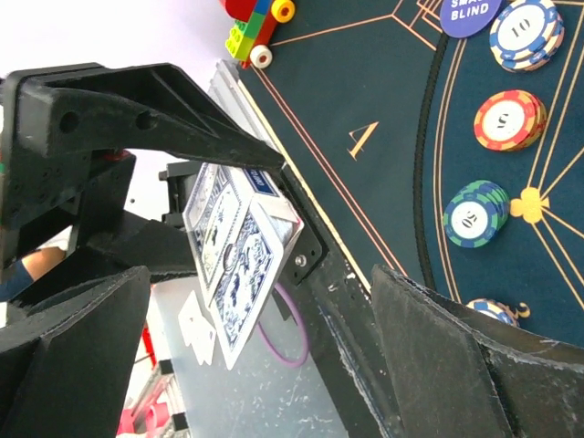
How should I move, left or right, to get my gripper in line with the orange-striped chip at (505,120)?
right
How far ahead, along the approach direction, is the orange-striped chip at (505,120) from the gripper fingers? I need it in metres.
0.151 metres
